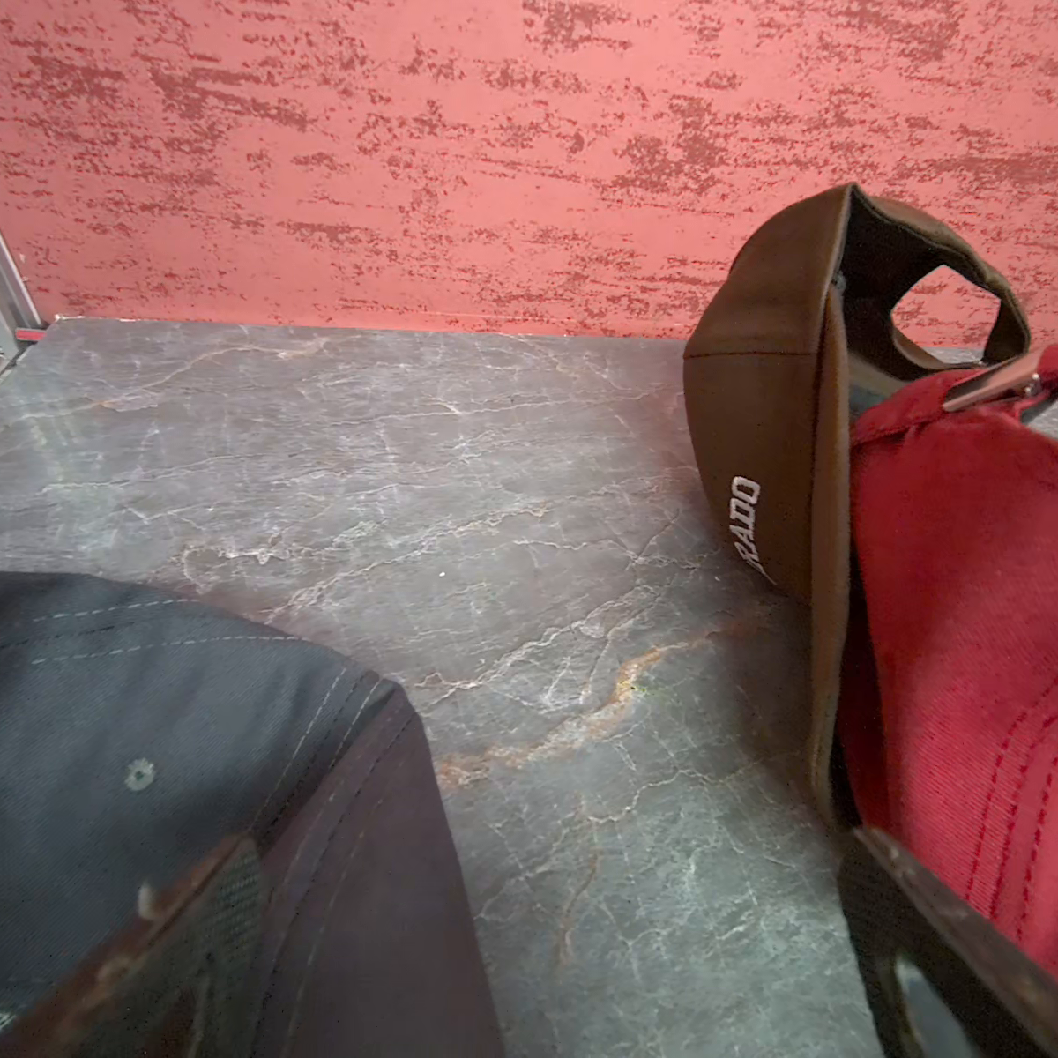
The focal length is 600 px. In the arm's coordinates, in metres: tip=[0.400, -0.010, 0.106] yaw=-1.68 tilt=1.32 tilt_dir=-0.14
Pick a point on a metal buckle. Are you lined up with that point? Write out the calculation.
Metal buckle: at (1017, 380)
Spot straight below the gripper: (512, 1017)
Offset right in the image ≈ 0.102 m
Offset up in the image ≈ 0.082 m
Image right, in the arm's axes = (cos(yaw), sin(yaw)) = (cos(-1.68), sin(-1.68)) = (-0.109, -0.994)
Image up, in the arm's axes = (-sin(yaw), cos(yaw)) = (0.994, -0.109)
Move = offset right × image right + offset up × image up = 0.102 × (-0.109, -0.994) + 0.082 × (0.994, -0.109) = (0.070, -0.110) m
New position = tip + move = (0.400, -0.010) + (0.070, -0.110) = (0.470, -0.120) m
Distance to move = √(0.070² + (-0.110)²) = 0.130 m
Lined up (within 0.02 m)? 0.130 ≥ 0.02, so no
